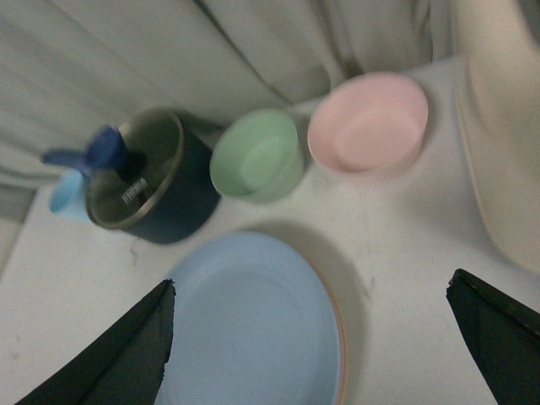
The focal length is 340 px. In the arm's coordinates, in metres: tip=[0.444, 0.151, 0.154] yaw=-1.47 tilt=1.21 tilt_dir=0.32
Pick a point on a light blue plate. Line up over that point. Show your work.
Light blue plate: at (256, 341)
Going straight down, the gripper lands at: (421, 383)
Gap right in the image ~ -0.144 m
Gap up in the image ~ 0.046 m
Image right, in the arm's axes = (cos(yaw), sin(yaw)) = (cos(-1.47), sin(-1.47)) = (0.101, -0.995)
Image up, in the arm's axes = (-sin(yaw), cos(yaw)) = (0.995, 0.101)
Move = gap right * image right + gap up * image up = -0.144 * (0.101, -0.995) + 0.046 * (0.995, 0.101) = (0.031, 0.148) m
New position = tip + move = (0.444, 0.151) + (0.031, 0.148) = (0.475, 0.299) m
Length of the move = sqrt(0.031**2 + 0.148**2) = 0.151 m
Lined up to begin with (within 0.02 m)? 0.151 >= 0.02, so no
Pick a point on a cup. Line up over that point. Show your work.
Cup: at (257, 158)
Going straight down, the gripper lands at: (421, 383)
Gap right in the image ~ -0.131 m
Gap up in the image ~ 0.263 m
Image right, in the arm's axes = (cos(yaw), sin(yaw)) = (cos(-1.47), sin(-1.47)) = (0.101, -0.995)
Image up, in the arm's axes = (-sin(yaw), cos(yaw)) = (0.995, 0.101)
Move = gap right * image right + gap up * image up = -0.131 * (0.101, -0.995) + 0.263 * (0.995, 0.101) = (0.248, 0.157) m
New position = tip + move = (0.444, 0.151) + (0.248, 0.157) = (0.692, 0.308) m
Length of the move = sqrt(0.248**2 + 0.157**2) = 0.294 m
Lined up to begin with (within 0.02 m)? 0.294 >= 0.02, so no
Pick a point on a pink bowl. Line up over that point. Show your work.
Pink bowl: at (366, 128)
Going straight down, the gripper lands at: (421, 383)
Gap right in the image ~ 0.007 m (measured in the arm's xy plane; from this camera angle, the point appears left of the landing spot)
Gap up in the image ~ 0.248 m
Image right, in the arm's axes = (cos(yaw), sin(yaw)) = (cos(-1.47), sin(-1.47)) = (0.101, -0.995)
Image up, in the arm's axes = (-sin(yaw), cos(yaw)) = (0.995, 0.101)
Move = gap right * image right + gap up * image up = 0.007 * (0.101, -0.995) + 0.248 * (0.995, 0.101) = (0.247, 0.018) m
New position = tip + move = (0.444, 0.151) + (0.247, 0.018) = (0.691, 0.169) m
Length of the move = sqrt(0.247**2 + 0.018**2) = 0.248 m
Lined up to begin with (within 0.02 m)? 0.248 >= 0.02, so no
